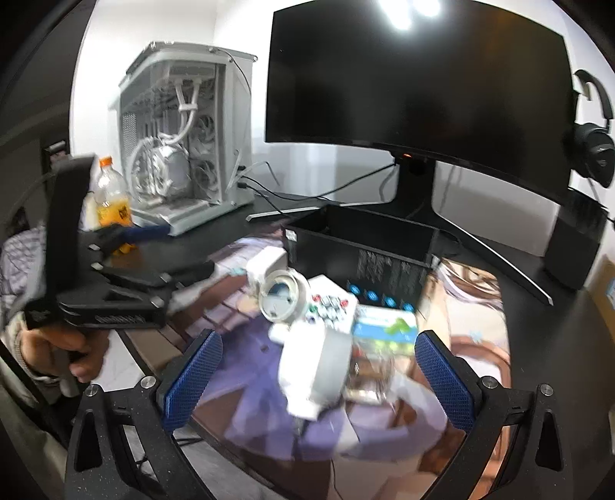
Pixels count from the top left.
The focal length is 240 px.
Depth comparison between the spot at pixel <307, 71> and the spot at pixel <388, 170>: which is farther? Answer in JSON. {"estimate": "spot at pixel <388, 170>"}
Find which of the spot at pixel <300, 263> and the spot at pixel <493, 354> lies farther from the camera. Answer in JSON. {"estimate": "spot at pixel <300, 263>"}
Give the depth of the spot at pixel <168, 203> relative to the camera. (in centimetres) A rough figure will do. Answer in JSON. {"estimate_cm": 52}
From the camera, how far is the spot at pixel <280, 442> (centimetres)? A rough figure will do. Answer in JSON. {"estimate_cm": 13}
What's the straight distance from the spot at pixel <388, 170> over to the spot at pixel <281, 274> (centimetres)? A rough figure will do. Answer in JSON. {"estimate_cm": 59}
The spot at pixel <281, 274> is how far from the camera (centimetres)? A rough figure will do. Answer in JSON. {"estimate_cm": 24}
